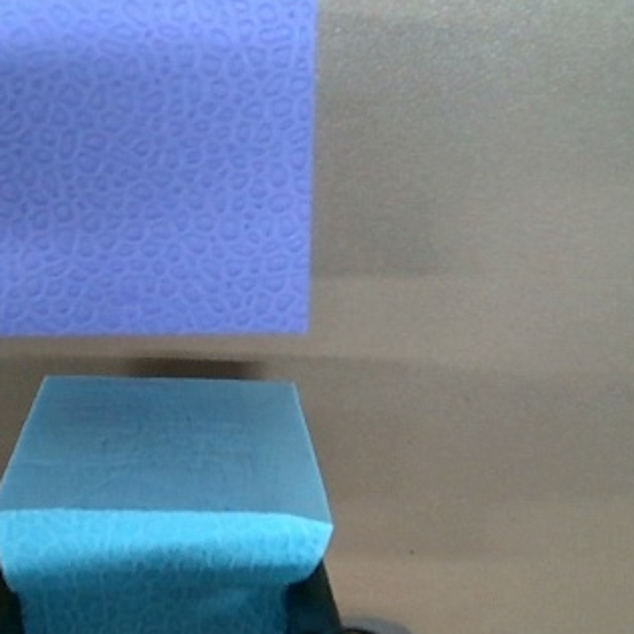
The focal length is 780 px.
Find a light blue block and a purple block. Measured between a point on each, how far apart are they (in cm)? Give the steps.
Light blue block: pixel (158, 513), depth ≈ 13.0 cm
Purple block: pixel (136, 124), depth ≈ 13.4 cm
Difference in the image plane ≈ 6.6 cm
Depth difference = 13.4 - 13.0 = 0.4 cm
Distance = √(difference in the image plane² + depth difference²) = √(6.6² + 0.4²) = 6.6 cm
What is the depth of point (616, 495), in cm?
22.3
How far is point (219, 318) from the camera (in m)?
0.14
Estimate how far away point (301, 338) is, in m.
0.21
